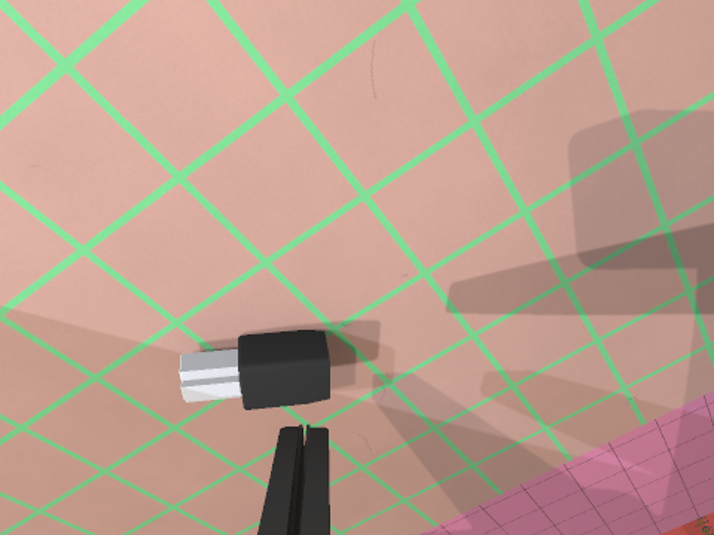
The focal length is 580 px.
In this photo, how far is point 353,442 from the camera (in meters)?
0.191

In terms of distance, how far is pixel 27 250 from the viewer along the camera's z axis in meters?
0.131

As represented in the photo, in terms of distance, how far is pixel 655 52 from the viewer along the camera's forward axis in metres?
0.129

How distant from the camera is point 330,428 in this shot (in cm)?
18.5

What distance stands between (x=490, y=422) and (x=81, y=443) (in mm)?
130

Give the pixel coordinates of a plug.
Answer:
(262,370)

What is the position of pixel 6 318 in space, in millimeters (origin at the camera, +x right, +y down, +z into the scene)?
(-86, 13, 141)

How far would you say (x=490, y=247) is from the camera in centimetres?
15.3

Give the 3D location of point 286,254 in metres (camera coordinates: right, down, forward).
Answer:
(-0.017, -0.003, 0.144)

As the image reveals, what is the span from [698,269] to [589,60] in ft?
0.259

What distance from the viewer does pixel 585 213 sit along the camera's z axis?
5.95 inches

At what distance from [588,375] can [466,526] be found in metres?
0.091

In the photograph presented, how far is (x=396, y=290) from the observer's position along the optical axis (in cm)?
15.6

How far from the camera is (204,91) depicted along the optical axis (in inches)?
4.63
